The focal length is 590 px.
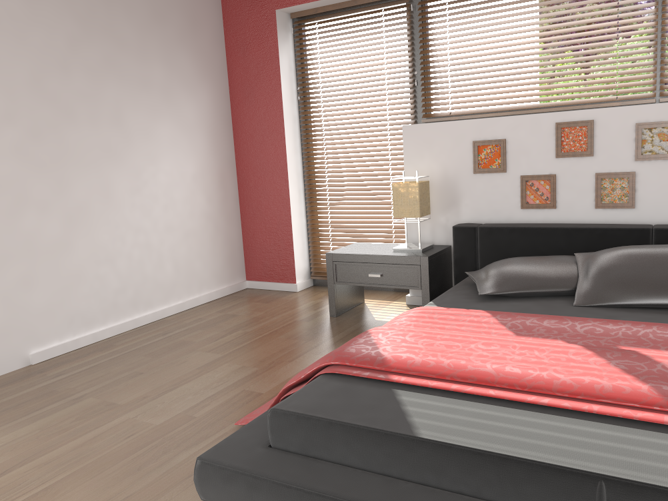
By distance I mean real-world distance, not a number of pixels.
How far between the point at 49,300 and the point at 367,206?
7.31 feet

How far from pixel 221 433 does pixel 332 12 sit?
318cm

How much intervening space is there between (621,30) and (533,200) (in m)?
1.09

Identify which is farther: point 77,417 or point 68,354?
point 68,354

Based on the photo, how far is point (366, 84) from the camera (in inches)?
169

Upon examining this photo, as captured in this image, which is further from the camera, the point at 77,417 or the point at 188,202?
the point at 188,202

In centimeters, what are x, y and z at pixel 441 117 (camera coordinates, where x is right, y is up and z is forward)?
(73, 90, 402)

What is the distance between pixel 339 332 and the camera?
3.50m

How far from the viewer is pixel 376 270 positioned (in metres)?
3.63

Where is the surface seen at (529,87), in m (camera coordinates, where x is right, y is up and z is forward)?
(1.22, 1.02, 3.69)

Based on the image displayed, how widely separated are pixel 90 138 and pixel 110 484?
89.2 inches

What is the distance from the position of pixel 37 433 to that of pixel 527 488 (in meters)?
1.96

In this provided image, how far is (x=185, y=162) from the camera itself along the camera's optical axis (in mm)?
4244

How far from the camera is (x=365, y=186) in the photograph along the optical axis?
4.36m

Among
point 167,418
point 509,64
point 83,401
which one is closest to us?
point 167,418

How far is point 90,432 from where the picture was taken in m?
2.39

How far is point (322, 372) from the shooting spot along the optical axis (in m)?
2.02

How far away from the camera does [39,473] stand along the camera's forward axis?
2.09 m

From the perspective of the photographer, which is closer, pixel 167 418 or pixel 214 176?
pixel 167 418

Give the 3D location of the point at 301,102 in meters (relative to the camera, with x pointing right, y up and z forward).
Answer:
(-0.25, 1.13, 4.54)

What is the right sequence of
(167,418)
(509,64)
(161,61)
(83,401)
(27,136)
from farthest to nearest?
(161,61) → (509,64) → (27,136) → (83,401) → (167,418)

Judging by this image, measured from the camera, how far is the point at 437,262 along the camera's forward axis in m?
3.56

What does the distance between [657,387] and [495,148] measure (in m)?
2.19
